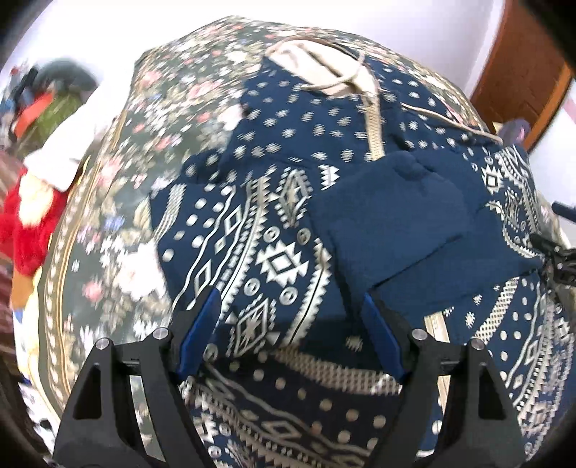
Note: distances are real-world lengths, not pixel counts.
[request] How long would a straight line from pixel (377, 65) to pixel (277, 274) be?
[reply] I'd say 0.304 m.
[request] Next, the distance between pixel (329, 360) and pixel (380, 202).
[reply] 0.113 m or so.
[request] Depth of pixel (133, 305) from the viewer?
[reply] Estimated at 0.154 m.
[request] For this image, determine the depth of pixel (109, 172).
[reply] 0.217 m, roughly.
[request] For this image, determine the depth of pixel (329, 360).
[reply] Roughly 0.125 m from the viewpoint.
